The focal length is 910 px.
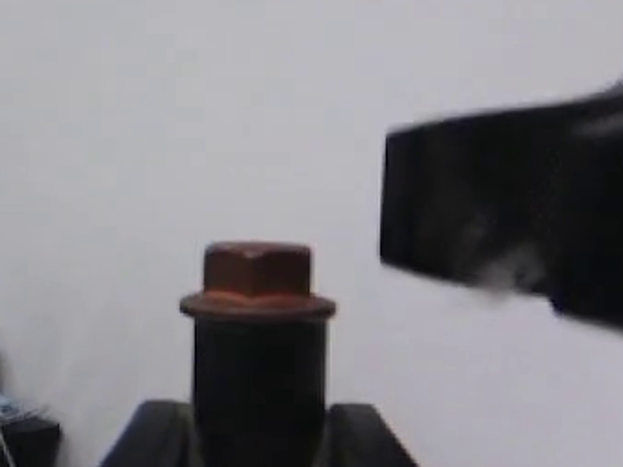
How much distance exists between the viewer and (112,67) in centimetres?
126.4

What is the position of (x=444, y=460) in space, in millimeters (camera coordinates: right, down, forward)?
(127, 219, 903)

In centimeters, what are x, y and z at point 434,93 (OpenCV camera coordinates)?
(11.9, -13.6, 90.0)

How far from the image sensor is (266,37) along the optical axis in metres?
1.05

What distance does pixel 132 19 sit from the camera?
122.5cm

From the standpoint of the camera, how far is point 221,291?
0.11m

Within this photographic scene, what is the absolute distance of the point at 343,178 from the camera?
97.6 cm

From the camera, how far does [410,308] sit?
0.92 metres

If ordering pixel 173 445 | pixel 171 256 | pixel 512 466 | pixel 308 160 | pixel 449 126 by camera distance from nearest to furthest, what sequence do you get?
pixel 173 445, pixel 449 126, pixel 512 466, pixel 308 160, pixel 171 256

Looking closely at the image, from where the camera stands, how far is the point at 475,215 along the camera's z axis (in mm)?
132

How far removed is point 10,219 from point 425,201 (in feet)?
4.79

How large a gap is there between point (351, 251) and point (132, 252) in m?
0.41

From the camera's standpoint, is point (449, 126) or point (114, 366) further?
point (114, 366)

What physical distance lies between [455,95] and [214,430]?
80.4 cm

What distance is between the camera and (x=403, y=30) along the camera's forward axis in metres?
0.92

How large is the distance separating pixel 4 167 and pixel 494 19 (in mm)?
934

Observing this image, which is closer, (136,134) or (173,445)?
(173,445)

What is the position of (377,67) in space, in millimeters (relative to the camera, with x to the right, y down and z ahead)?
(67, -170, 942)

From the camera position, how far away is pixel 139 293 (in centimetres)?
125.3

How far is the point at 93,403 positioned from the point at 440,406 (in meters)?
0.65

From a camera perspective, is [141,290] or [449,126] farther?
[141,290]

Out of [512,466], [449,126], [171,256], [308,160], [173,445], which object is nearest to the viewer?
[173,445]

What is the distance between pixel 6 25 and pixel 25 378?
58.6 centimetres
